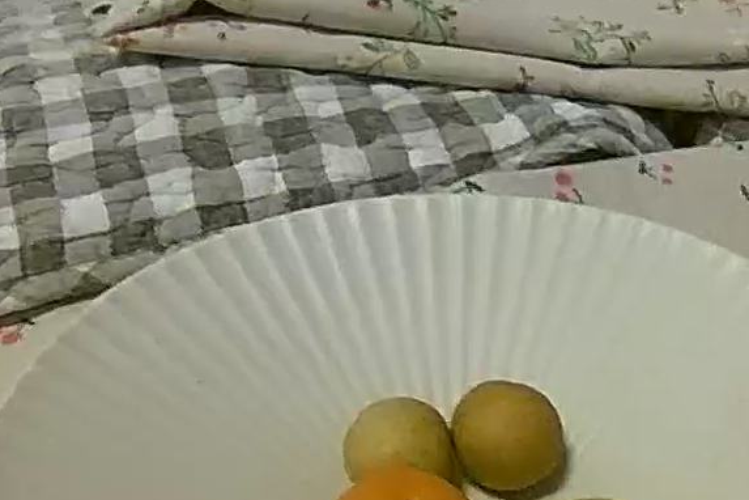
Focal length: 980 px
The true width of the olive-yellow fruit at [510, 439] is 2.5 centimeters.
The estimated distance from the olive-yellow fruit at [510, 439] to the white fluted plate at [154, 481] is 8.3 centimeters.
